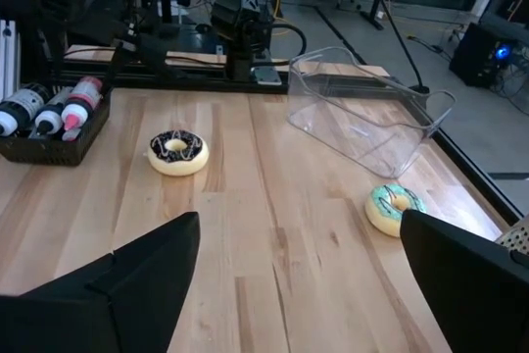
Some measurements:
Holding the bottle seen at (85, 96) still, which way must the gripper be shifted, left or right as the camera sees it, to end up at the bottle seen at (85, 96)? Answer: left
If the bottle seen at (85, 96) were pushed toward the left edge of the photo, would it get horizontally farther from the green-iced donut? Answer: yes
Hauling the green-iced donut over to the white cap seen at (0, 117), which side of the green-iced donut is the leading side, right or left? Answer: left
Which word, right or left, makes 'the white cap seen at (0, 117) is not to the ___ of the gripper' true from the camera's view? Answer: right
